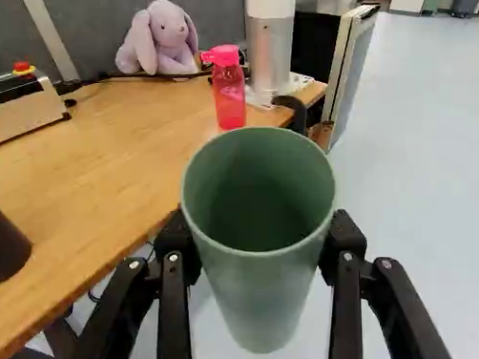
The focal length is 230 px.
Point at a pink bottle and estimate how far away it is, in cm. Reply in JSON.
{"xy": [227, 92], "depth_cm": 46.3}
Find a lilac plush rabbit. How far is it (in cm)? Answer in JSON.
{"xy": [160, 37], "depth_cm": 63.1}
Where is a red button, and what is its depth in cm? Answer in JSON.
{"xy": [22, 67], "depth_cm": 49.5}
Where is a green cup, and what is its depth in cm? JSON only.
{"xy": [259, 237], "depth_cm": 19.3}
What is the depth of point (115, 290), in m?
0.106
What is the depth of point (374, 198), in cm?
122.6
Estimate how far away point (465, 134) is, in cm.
171.0
